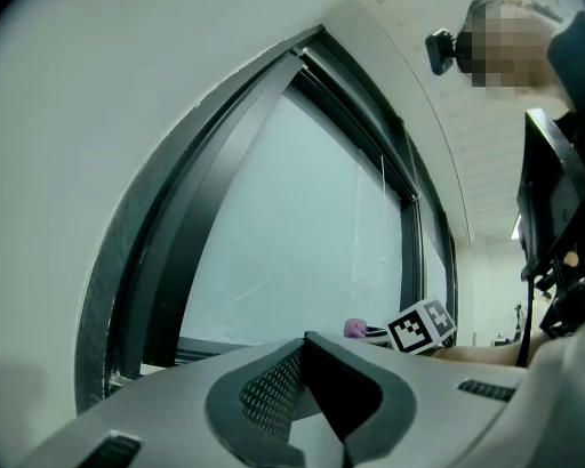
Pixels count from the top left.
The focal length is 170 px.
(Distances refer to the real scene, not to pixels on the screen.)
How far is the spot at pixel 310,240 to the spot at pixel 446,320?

0.299 m

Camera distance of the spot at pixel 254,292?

0.284 m

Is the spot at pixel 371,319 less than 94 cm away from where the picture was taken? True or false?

True

